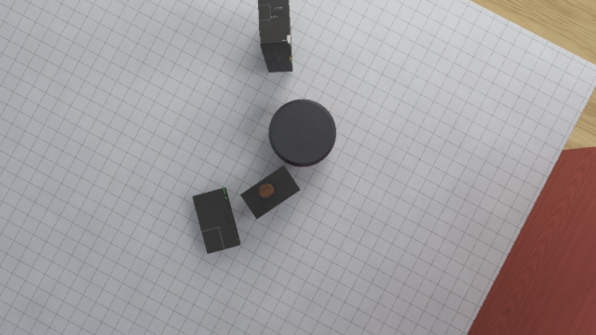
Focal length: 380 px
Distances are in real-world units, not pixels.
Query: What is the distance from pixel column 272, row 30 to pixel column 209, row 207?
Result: 9.2 inches
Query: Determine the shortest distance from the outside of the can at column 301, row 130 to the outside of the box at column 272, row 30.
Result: 1.7 inches
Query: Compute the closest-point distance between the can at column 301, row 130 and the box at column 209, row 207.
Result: 3.2 inches
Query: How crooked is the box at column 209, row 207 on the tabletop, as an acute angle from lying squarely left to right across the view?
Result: 75°
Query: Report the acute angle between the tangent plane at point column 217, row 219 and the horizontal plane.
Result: 0°
